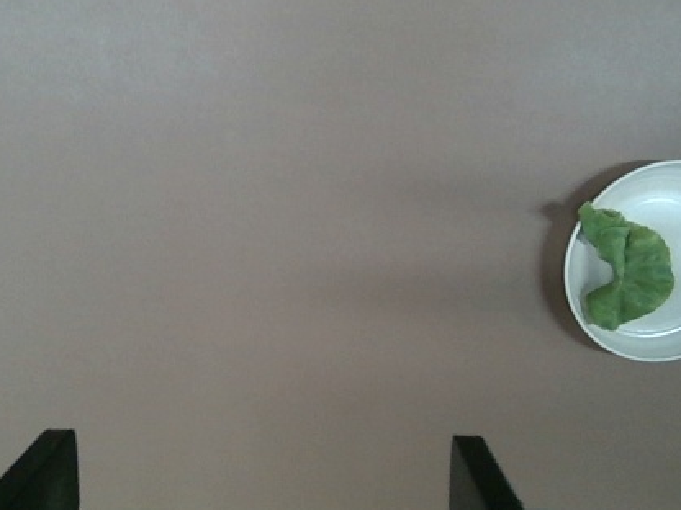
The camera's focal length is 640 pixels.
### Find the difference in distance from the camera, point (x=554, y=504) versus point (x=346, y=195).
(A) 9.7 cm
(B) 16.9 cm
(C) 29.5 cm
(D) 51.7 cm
A

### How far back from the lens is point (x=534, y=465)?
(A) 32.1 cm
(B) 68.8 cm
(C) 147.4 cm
B

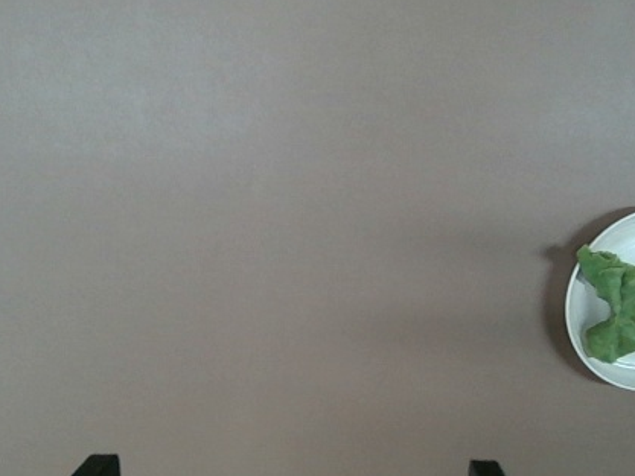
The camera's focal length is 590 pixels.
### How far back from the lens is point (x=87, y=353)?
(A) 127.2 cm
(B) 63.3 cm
B

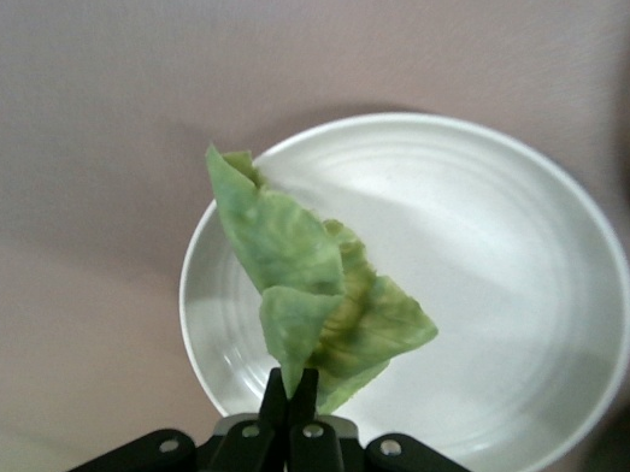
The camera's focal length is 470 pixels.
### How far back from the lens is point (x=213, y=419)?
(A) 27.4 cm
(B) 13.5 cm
A

